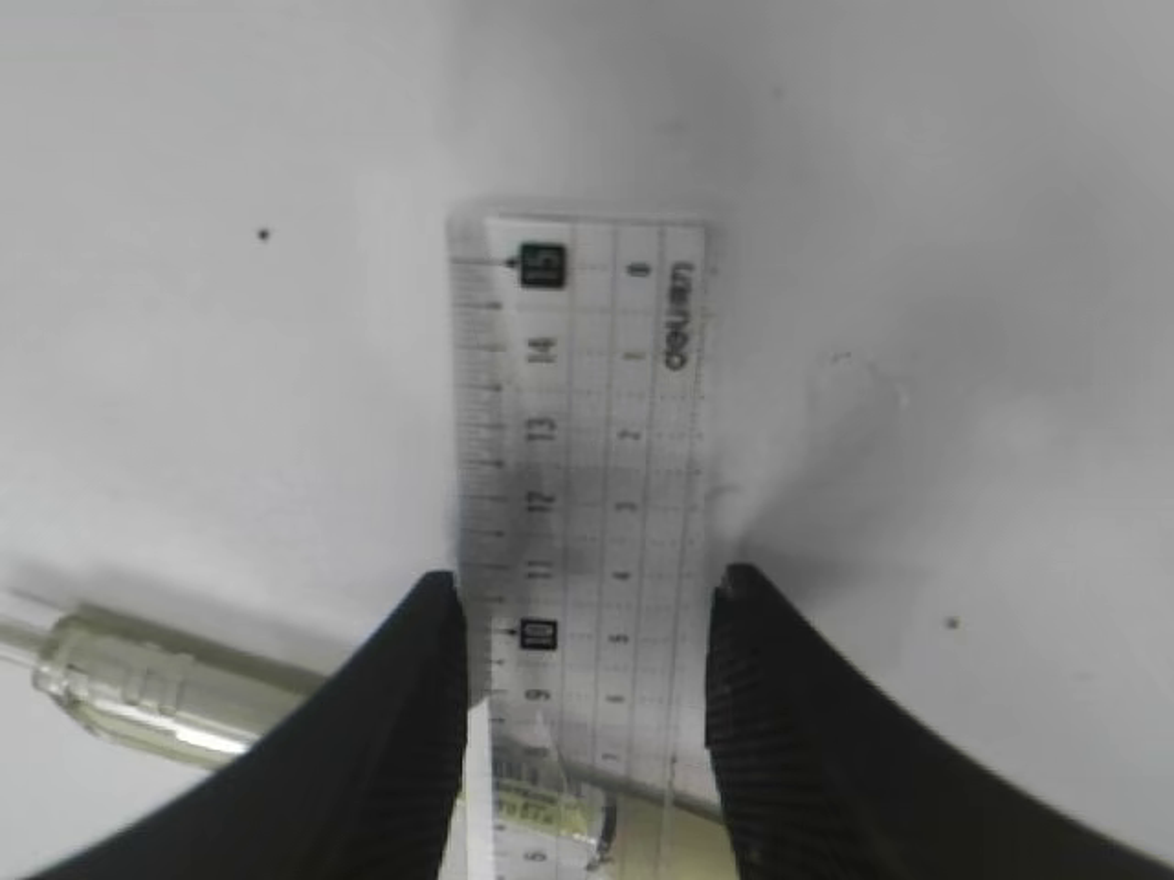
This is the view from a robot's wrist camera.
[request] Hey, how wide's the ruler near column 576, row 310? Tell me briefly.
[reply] Roughly 3.1 centimetres.
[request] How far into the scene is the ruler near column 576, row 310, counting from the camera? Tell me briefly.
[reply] Around 10.0 centimetres.
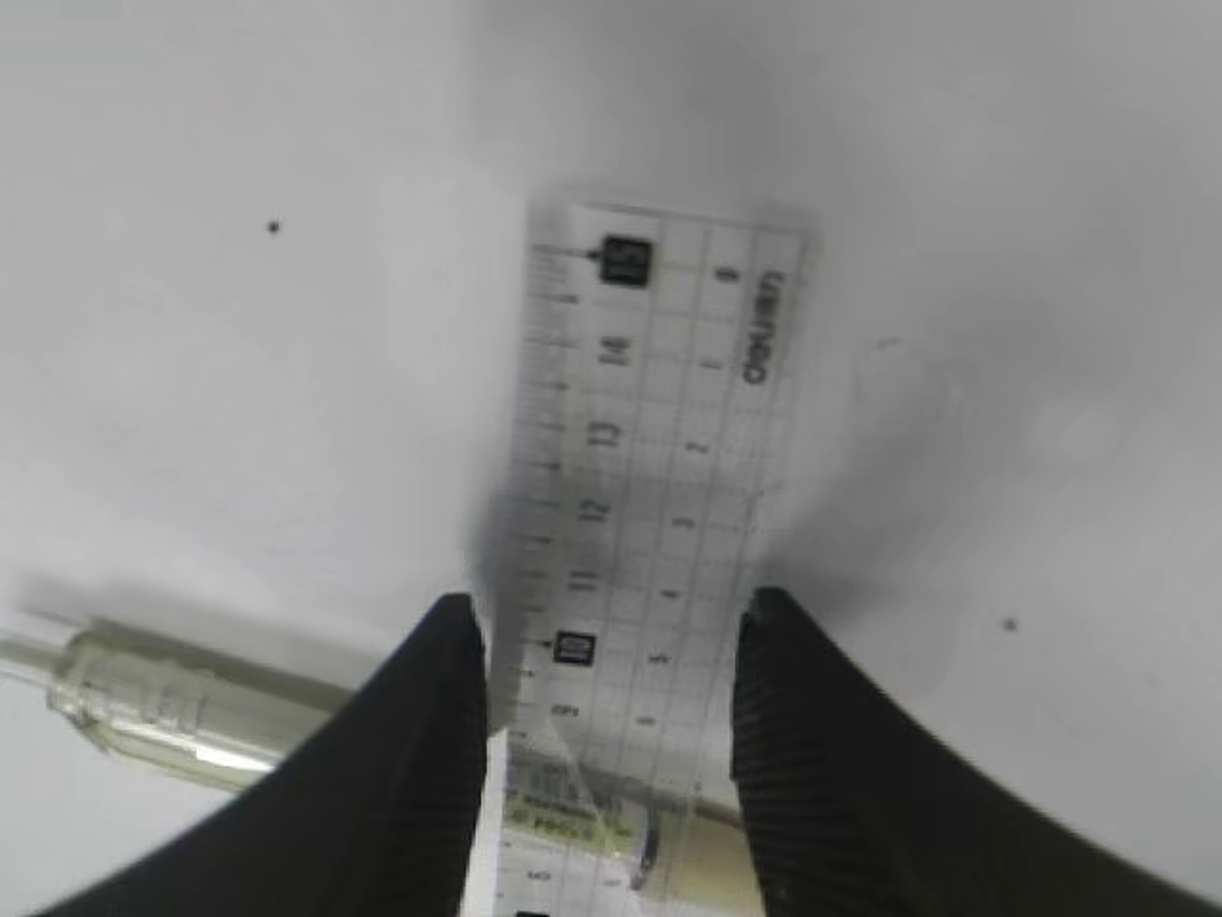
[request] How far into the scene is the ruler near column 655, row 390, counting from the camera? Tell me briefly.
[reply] Around 10.3 centimetres.
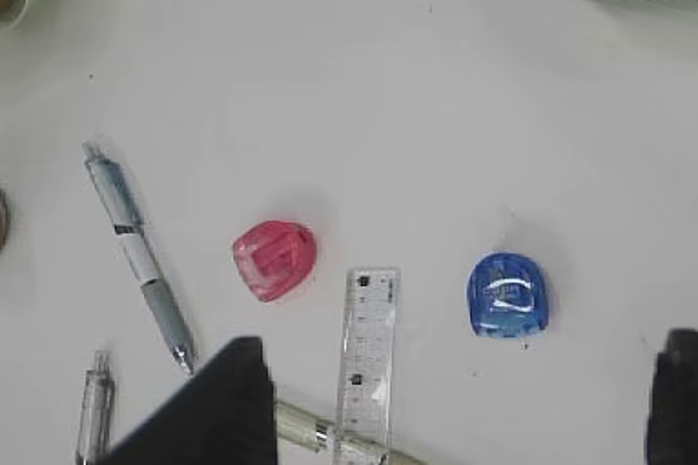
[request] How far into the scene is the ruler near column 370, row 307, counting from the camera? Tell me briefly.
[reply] Around 46.4 centimetres.
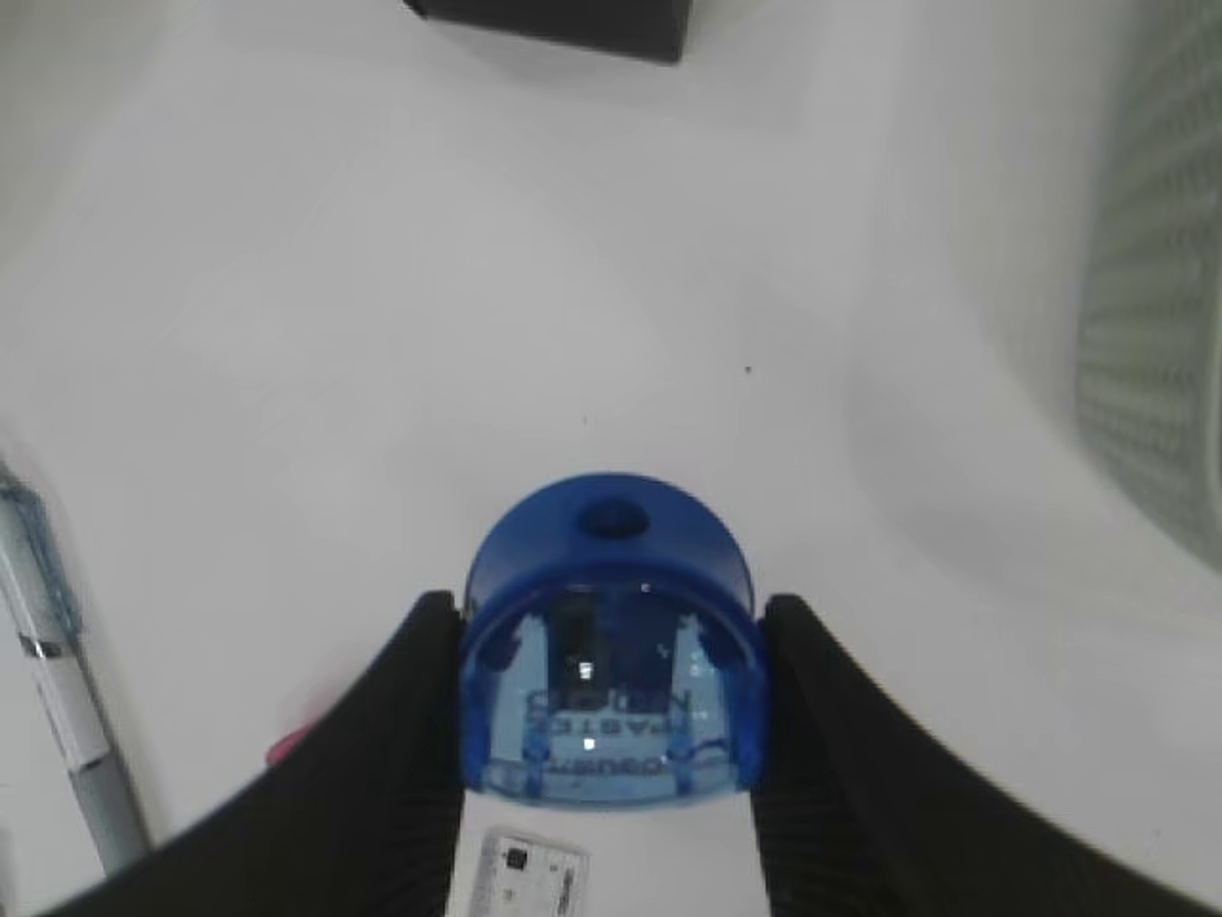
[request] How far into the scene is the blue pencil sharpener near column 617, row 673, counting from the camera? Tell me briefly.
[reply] Around 10.1 centimetres.
